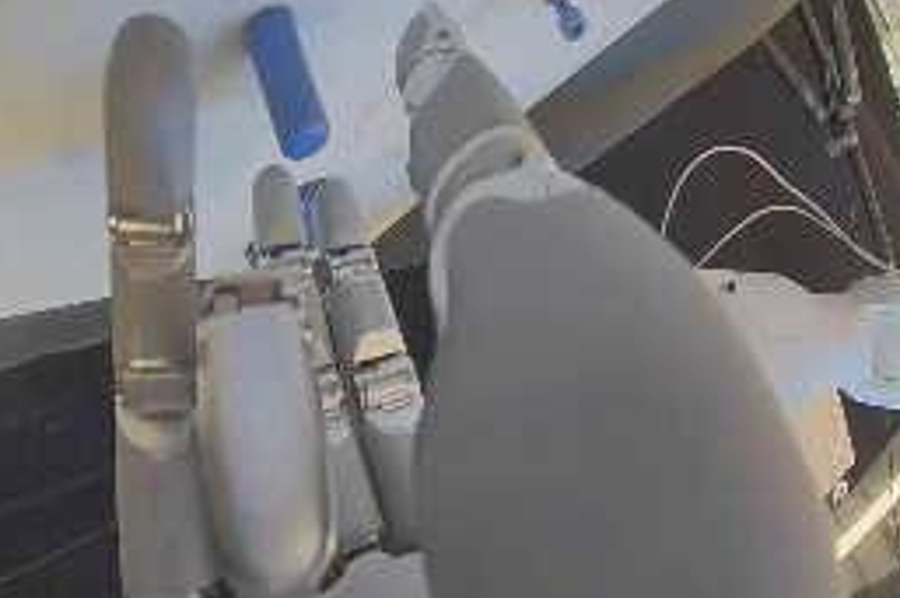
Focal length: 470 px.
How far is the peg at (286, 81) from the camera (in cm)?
13.1
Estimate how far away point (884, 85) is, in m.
1.087
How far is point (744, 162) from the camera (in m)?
0.690
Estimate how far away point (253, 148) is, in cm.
20.8
